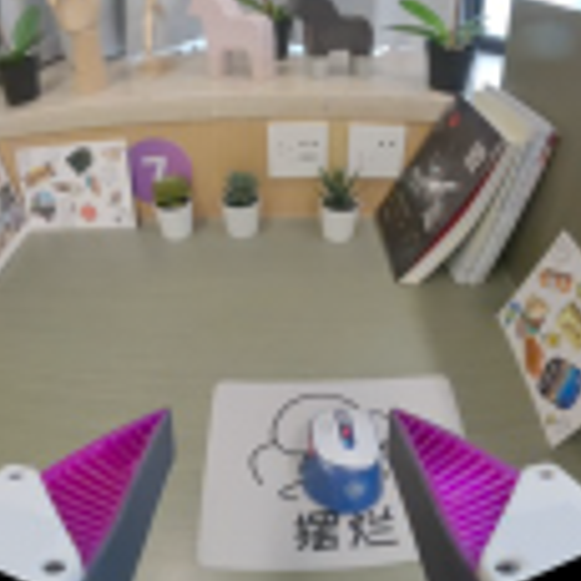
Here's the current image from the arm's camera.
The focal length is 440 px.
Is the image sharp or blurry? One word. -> Blurry
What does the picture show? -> It shows a gripper's view of a desk with a computer mouse on a white mat, small potted plants, sticker sheets and leaning books.
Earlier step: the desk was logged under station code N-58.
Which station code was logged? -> Station code N-58
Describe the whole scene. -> A gripper with two magenta-lined jaws is held over a grey-green desk, where a blue and white computer mouse sits on a white mat with a line drawing and Chinese characters. Three small potted plants stand along the back, with sticker sheets to the sides and books leaning at the right. A ledge behind holds more plants and animal-shaped figures.
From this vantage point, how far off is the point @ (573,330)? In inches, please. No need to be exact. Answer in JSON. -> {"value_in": 16}
